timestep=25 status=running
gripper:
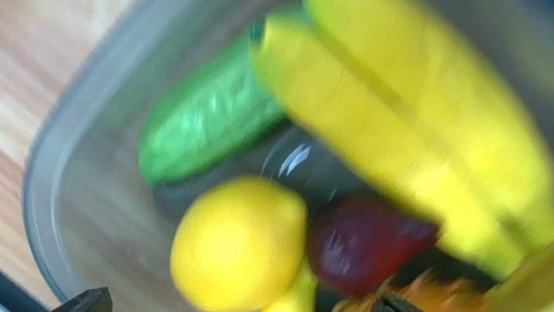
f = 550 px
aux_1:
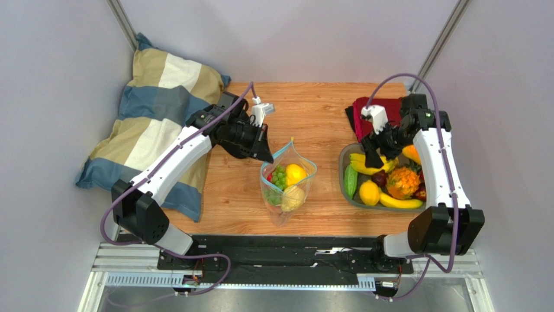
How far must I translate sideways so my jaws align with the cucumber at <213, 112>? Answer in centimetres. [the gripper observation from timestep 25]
left by 1.2 cm

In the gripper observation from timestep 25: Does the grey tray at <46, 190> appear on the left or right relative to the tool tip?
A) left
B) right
A) left

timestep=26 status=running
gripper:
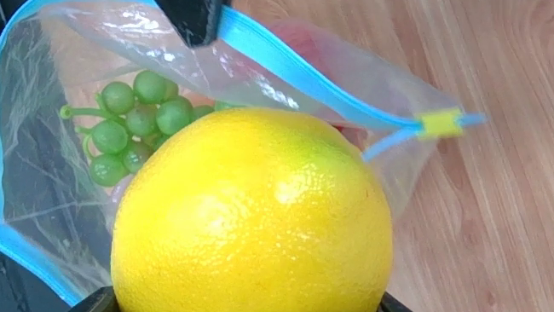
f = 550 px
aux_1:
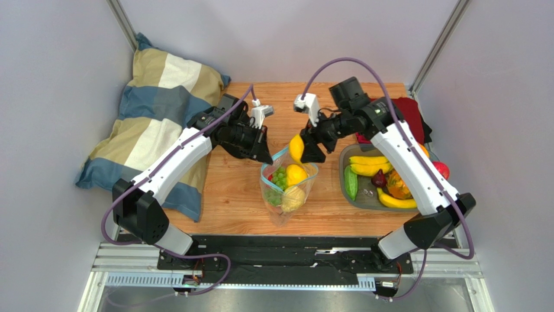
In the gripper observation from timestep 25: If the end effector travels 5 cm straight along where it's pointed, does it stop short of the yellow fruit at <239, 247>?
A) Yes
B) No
A) Yes

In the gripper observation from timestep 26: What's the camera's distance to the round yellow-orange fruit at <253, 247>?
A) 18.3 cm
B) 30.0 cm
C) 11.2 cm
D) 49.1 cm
C) 11.2 cm

